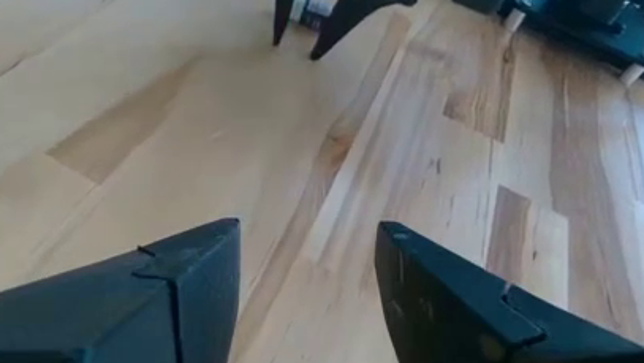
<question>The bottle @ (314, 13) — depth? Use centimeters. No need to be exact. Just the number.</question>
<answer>35</answer>
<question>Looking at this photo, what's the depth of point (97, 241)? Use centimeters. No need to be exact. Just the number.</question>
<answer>21</answer>
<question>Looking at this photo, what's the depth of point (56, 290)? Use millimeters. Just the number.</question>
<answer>59</answer>
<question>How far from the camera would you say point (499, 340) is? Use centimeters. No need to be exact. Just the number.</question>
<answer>6</answer>
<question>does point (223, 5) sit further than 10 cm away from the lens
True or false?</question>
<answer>true</answer>
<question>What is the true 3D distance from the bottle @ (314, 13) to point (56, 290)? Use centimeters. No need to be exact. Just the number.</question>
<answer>32</answer>
